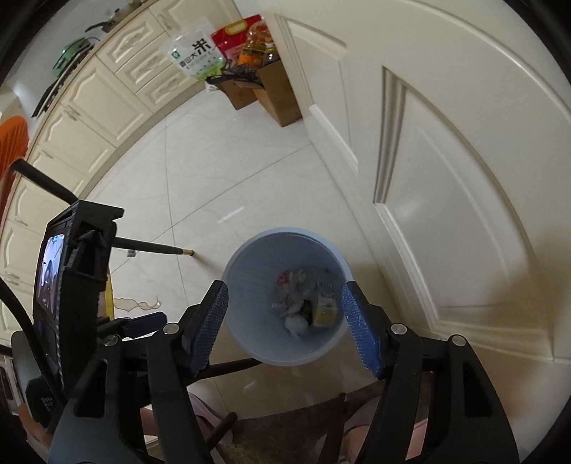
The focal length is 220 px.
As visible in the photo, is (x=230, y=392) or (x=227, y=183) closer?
(x=230, y=392)

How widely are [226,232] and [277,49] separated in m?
0.605

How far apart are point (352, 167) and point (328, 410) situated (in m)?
0.651

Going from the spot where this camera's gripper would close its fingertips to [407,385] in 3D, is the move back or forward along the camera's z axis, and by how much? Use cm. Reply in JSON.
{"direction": "back", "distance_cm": 8.4}

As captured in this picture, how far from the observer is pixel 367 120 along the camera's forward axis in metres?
0.229

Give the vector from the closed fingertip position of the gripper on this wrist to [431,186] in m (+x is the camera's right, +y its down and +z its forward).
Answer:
(0.140, -0.078, 0.042)

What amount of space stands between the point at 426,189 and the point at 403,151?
0.047 m

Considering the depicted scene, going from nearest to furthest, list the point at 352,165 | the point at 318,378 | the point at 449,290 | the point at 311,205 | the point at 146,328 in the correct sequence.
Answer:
the point at 146,328 → the point at 449,290 → the point at 352,165 → the point at 318,378 → the point at 311,205

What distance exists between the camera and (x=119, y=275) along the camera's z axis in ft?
2.863

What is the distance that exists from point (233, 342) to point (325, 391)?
1.048ft

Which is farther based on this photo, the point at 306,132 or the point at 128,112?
the point at 128,112

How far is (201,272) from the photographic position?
0.735 m

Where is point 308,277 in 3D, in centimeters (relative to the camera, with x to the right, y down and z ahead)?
(6.9, 12.9, 58.0)

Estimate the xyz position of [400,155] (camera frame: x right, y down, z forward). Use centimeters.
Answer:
(12.9, -8.1, 20.7)

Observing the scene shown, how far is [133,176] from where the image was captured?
111.0cm

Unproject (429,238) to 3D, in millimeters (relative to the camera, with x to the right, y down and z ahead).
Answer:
(175, 11, 219)

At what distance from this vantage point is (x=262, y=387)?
0.545 m

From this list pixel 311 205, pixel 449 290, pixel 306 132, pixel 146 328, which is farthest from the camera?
pixel 306 132

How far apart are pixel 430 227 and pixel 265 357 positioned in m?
0.331

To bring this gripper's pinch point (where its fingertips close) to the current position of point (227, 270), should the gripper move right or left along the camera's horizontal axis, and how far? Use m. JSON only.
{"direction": "left", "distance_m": 0.102}

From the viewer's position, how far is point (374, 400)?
42.9 centimetres

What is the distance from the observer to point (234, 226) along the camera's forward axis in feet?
2.480

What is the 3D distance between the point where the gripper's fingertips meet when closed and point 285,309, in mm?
465

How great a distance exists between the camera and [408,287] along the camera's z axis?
1.148ft

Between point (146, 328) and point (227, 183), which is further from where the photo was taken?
point (227, 183)

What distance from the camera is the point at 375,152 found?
0.257 metres

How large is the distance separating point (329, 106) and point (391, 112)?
0.219 metres
